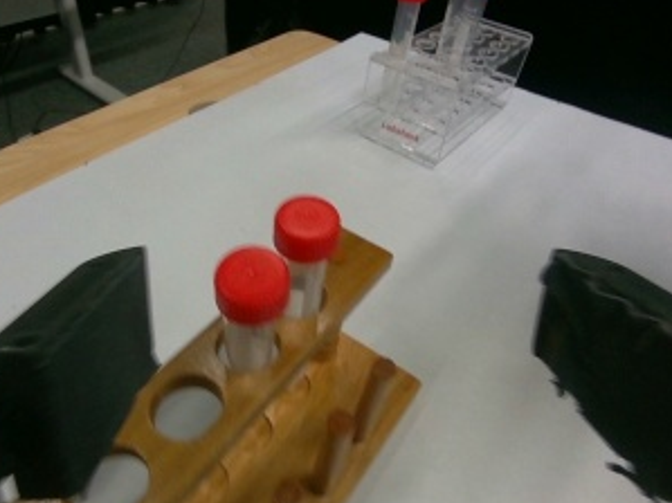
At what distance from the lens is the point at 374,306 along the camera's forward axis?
303mm

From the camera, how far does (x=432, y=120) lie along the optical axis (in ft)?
1.367

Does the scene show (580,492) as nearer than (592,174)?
Yes

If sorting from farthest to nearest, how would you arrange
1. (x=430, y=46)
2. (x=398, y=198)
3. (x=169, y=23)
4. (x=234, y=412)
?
(x=169, y=23)
(x=430, y=46)
(x=398, y=198)
(x=234, y=412)

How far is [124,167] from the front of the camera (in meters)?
0.371

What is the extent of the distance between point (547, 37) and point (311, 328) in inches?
34.98

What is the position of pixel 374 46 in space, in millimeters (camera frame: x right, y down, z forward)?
(45, -249, 600)

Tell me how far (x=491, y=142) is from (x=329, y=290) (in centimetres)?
32.7

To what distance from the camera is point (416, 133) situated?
42.9 cm

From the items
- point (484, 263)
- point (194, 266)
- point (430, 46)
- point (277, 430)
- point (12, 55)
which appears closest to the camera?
point (277, 430)

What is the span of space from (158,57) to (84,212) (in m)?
1.813

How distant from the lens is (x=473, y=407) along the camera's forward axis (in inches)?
10.26

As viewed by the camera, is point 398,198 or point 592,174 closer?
point 398,198

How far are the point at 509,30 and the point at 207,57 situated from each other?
1709 mm

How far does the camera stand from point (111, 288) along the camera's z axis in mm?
76

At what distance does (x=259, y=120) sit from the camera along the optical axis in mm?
446

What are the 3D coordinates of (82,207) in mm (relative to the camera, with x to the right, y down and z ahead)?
(-180, -31, 333)

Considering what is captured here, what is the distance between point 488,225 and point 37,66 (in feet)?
6.374

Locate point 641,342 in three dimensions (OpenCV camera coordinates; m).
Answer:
(0.041, 0.012, 0.068)

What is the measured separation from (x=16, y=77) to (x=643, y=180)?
6.377 ft

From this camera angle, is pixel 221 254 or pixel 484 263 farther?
pixel 484 263

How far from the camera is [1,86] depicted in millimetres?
1601

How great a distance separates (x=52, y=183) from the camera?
13.66 inches
